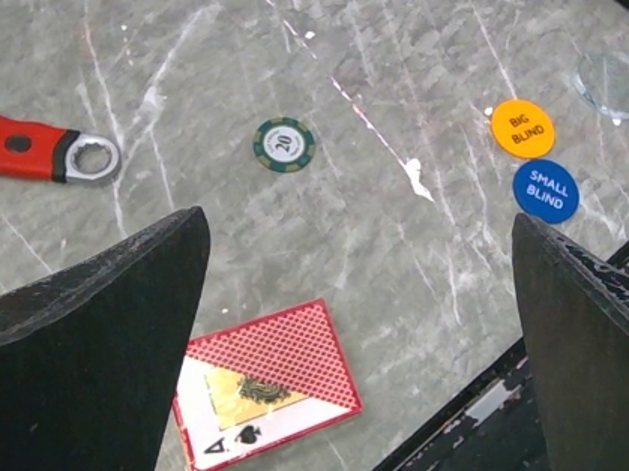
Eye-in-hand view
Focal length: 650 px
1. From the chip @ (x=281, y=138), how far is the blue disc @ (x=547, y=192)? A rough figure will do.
About 19 cm.
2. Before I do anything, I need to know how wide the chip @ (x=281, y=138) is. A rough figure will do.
About 4 cm.
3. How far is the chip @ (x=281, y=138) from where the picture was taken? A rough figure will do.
About 43 cm.
